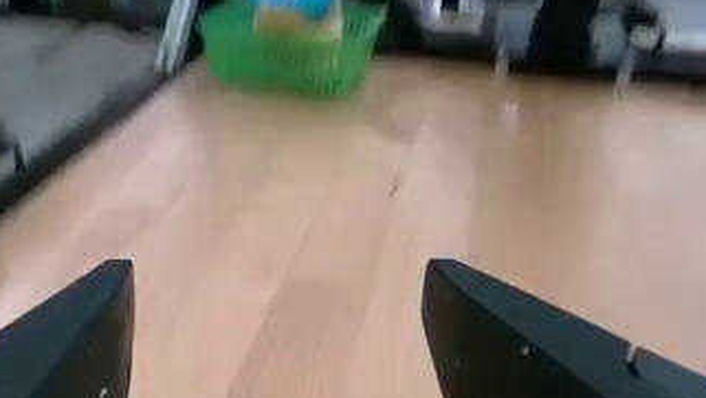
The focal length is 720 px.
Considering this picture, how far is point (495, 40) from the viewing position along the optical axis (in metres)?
0.72

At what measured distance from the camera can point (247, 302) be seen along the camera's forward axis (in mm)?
368

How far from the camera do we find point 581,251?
1.438 feet

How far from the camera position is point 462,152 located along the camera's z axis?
54.3 cm

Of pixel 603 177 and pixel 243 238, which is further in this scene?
pixel 603 177

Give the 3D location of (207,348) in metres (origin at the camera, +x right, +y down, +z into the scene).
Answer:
(-0.069, 0.070, 0.333)

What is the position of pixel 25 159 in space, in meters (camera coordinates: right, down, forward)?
(-0.230, -0.027, 0.471)

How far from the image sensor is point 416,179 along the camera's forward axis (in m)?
0.50

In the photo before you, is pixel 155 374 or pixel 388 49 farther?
pixel 388 49

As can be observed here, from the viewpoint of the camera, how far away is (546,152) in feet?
1.81

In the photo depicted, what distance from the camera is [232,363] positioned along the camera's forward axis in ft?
1.07

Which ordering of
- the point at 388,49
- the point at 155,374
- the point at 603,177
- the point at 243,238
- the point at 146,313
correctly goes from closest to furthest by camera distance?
1. the point at 155,374
2. the point at 146,313
3. the point at 243,238
4. the point at 603,177
5. the point at 388,49

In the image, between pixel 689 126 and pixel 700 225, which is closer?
pixel 700 225

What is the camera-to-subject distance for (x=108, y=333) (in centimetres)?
8.6

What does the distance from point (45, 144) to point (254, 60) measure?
202mm

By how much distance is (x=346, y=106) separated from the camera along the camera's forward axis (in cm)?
60.6

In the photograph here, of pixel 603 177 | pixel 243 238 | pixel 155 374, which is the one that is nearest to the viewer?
pixel 155 374

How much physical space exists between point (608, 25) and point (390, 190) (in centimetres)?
34.9

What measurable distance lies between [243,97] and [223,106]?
0.03 meters

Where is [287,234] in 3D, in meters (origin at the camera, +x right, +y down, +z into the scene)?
(-0.041, 0.021, 0.426)

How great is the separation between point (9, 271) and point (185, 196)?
12.5 cm

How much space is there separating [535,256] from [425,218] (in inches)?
2.60

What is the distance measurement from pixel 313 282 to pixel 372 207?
0.09m
